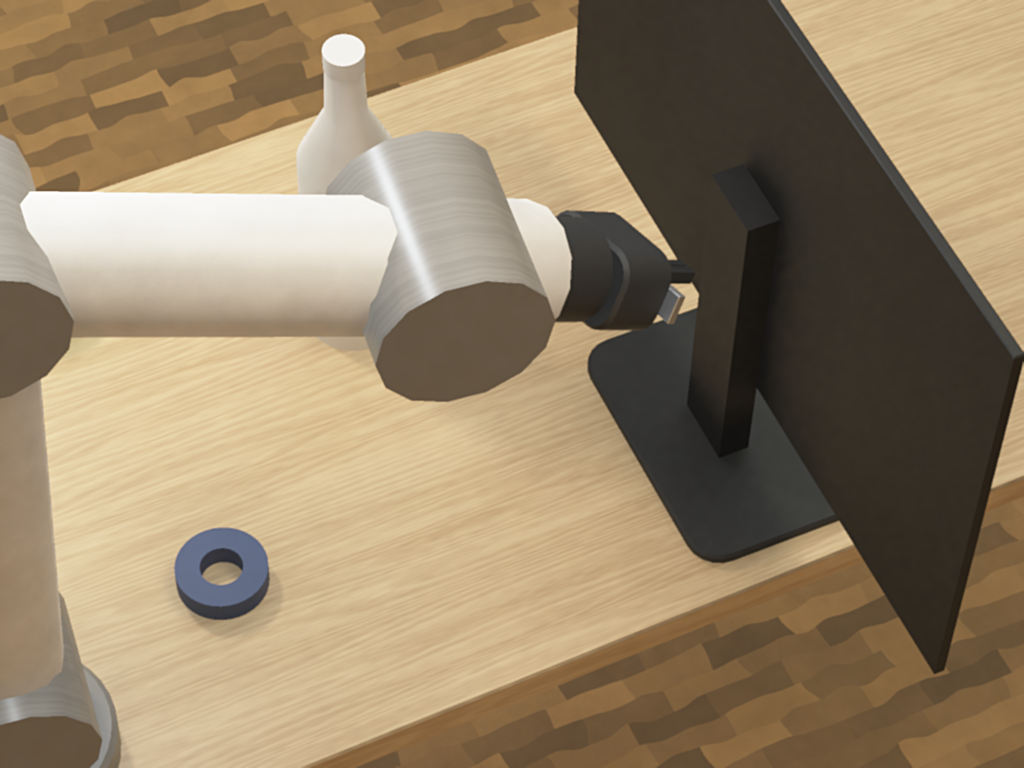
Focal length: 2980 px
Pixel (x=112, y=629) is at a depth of 7.1 feet.
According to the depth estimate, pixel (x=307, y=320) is 5.6 feet from the camera.
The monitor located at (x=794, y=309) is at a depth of 6.8 feet.
